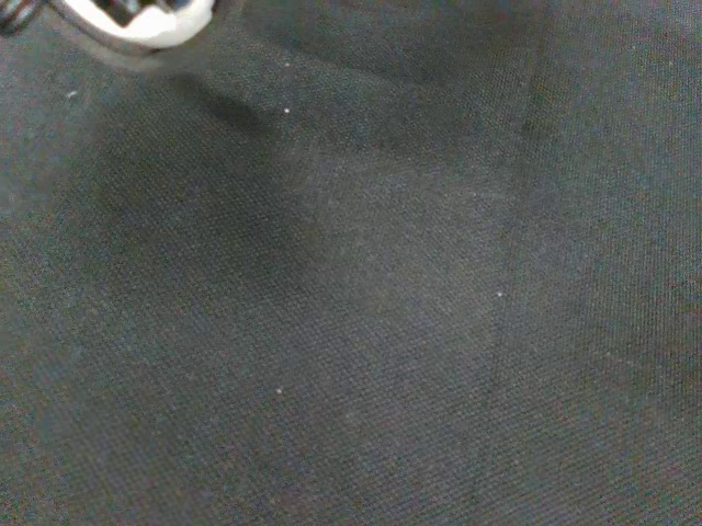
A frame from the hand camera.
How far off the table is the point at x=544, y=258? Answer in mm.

0 mm

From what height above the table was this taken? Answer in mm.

103 mm

